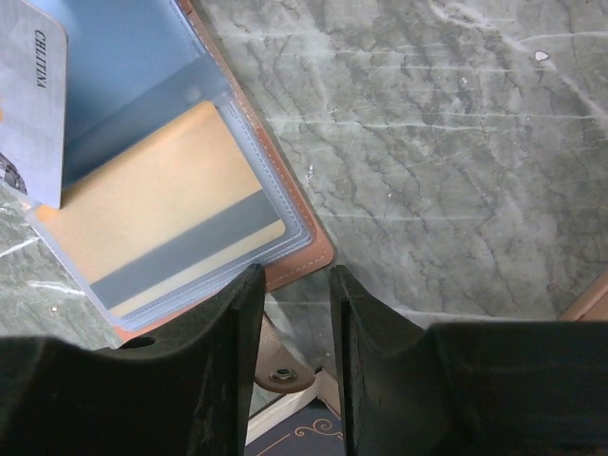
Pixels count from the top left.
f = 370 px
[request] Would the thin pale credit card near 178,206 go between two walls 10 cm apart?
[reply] Yes.
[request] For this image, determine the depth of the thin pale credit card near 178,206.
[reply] About 14.0 cm.
